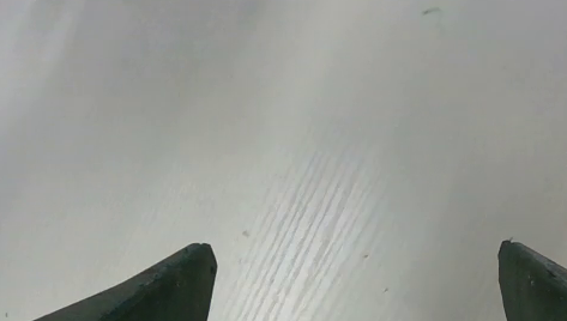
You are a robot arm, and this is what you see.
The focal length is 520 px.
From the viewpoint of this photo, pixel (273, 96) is 30.2 centimeters away.
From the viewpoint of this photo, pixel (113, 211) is 32.7 centimeters away.
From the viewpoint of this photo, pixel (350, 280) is 26.9 centimeters away.
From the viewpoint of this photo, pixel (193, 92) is 32.1 centimeters away.
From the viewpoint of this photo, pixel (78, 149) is 34.3 centimeters away.
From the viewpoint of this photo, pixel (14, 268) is 34.5 centimeters away.
